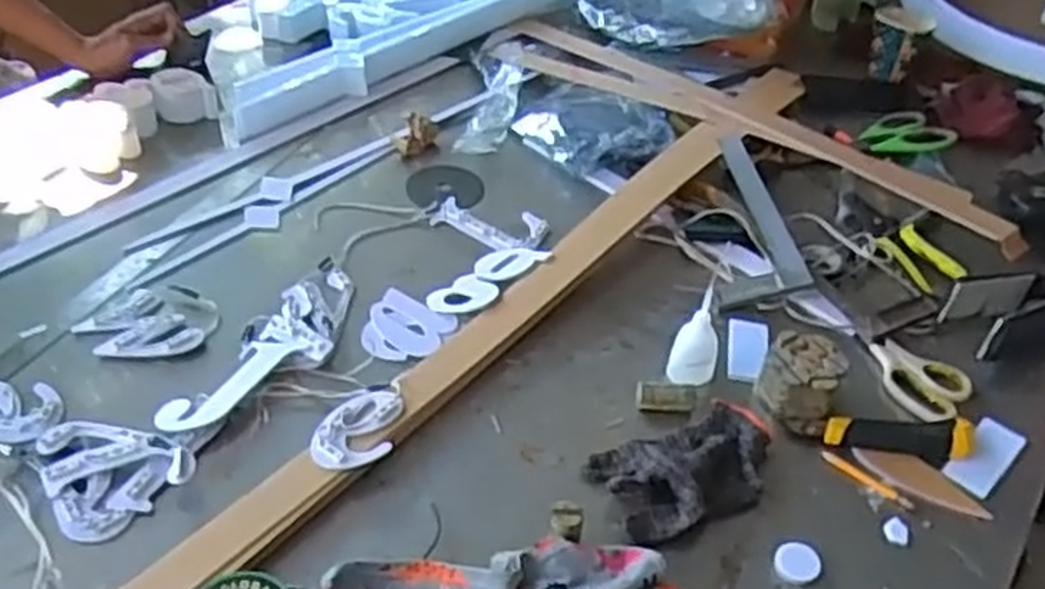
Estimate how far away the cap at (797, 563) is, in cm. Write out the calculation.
Edges: (772, 563), (822, 563)
Physical size parallel to the image plane: about 3.9 cm
Size in pixels = 822 - 772 = 50 px
Focal length: about 980 px
Depth = focal length * physical size / size in pixels = 980 * 3.9 / 50 = 76.4 cm
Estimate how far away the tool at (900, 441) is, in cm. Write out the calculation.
Edges: (821, 441), (975, 442)
Physical size parallel to the image plane: about 13.6 cm
Size in pixels = sqrt((975 - 821)^2 + (442 - 441)^2) = 154 px
Depth = focal length * physical size / size in pixels = 980 * 13.6 / 154 = 86.5 cm
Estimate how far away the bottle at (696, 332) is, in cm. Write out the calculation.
Edges: (713, 276), (686, 385)
Physical size parallel to the image plane: about 10.2 cm
Size in pixels = sqrt((713 - 686)^2 + (385 - 276)^2) = 112 px
Depth = focal length * physical size / size in pixels = 980 * 10.2 / 112 = 89.2 cm
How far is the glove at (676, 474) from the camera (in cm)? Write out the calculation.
Edges: (615, 503), (770, 436)
Physical size parallel to the image plane: about 14.2 cm
Size in pixels = sqrt((770 - 615)^2 + (503 - 436)^2) = 169 px
Depth = focal length * physical size / size in pixels = 980 * 14.2 / 169 = 82.3 cm
